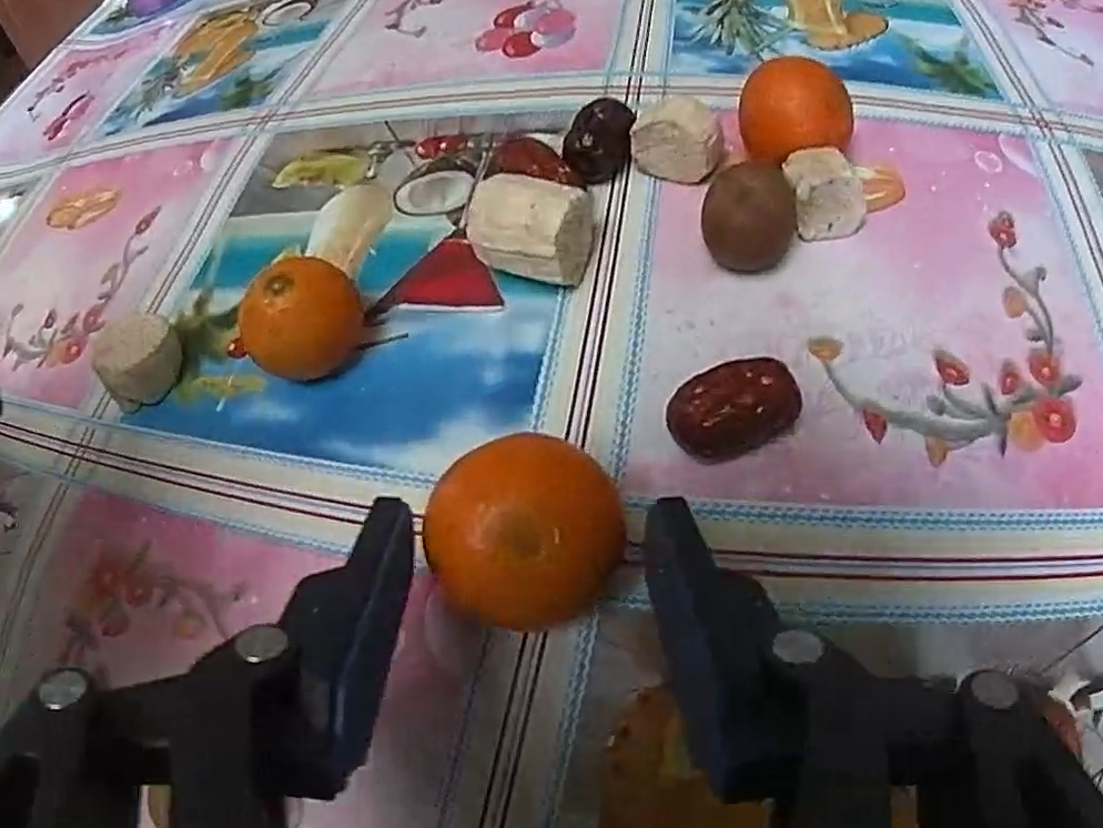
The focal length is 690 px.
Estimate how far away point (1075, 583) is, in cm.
10.0
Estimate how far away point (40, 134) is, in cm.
33.0
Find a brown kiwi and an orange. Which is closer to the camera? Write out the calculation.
Brown kiwi: pixel (747, 215), depth ≈ 14.9 cm
Orange: pixel (523, 534), depth ≈ 10.5 cm
Compare the depths: 10.5 < 14.9
Closer to the camera: orange
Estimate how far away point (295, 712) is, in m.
0.071
